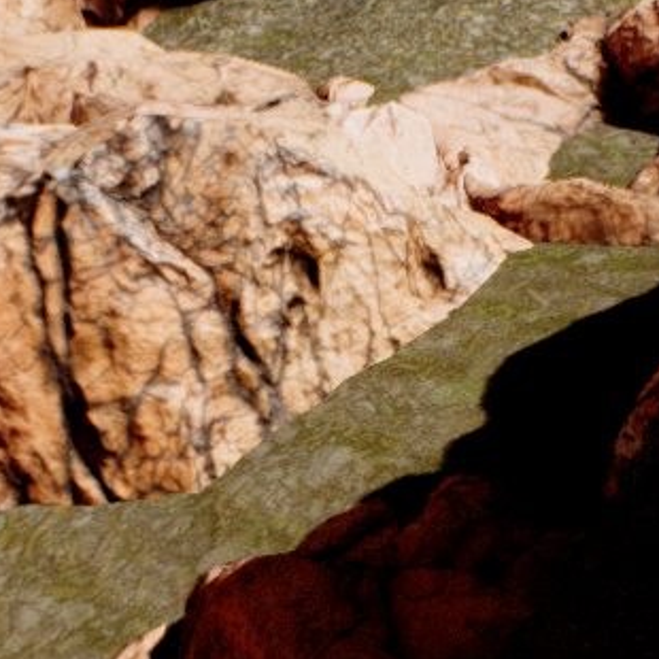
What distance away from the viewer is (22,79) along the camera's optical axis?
3551 centimetres

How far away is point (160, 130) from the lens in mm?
18606

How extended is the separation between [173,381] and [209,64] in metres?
23.7

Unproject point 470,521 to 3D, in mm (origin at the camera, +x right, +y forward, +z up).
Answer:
(2539, 11614, -3440)

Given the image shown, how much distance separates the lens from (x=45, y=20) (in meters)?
47.0

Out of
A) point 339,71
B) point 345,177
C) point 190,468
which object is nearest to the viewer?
point 190,468

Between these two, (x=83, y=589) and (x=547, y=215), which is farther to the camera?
(x=547, y=215)

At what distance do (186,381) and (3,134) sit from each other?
8.84m

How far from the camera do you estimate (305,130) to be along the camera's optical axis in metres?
19.9

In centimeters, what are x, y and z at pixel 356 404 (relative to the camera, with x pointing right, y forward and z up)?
(74, 1714, -197)

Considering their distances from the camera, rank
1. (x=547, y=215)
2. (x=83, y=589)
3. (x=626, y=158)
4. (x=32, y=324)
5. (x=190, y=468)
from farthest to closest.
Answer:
1. (x=626, y=158)
2. (x=547, y=215)
3. (x=32, y=324)
4. (x=190, y=468)
5. (x=83, y=589)

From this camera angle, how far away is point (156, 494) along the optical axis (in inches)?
650

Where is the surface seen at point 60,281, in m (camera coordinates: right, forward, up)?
(-6.35, 17.29, 1.05)

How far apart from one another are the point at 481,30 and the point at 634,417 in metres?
31.9

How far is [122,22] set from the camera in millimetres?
60414

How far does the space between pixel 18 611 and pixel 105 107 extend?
2056 centimetres

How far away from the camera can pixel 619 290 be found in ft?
58.4

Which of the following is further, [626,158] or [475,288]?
[626,158]

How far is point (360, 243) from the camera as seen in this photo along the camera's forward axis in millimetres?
18355

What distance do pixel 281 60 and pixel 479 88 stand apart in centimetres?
1598

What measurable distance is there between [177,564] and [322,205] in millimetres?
9487

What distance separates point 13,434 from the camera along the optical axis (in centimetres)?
1764

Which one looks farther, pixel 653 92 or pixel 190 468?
pixel 653 92
